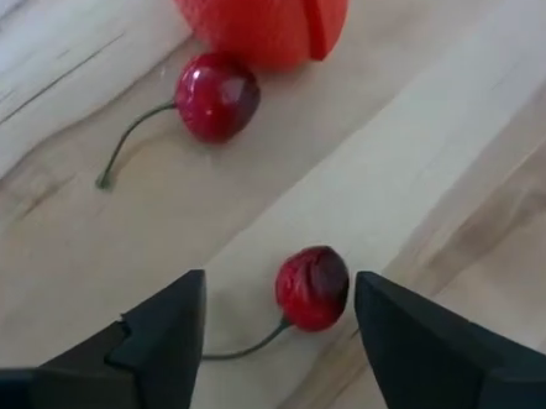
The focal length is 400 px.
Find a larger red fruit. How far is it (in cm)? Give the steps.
Pixel: (276, 27)
Edges: (194, 30), (340, 30)
Apparent span = 340 - 194 = 146 px
Real span ≈ 3.8 cm
Depth = focal length * real span / apparent span = 400 * 3.8 / 146 = 10.4 cm
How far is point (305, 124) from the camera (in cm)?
12.3
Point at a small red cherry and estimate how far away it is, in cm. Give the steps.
Pixel: (311, 281)
Edges: (296, 254), (332, 325)
Apparent span = sqrt((332 - 296)^2 + (325 - 254)^2) = 80 px
Real span ≈ 2.1 cm
Depth = focal length * real span / apparent span = 400 * 2.1 / 80 = 10.5 cm
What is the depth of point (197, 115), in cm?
10.4
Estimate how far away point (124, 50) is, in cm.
11.9
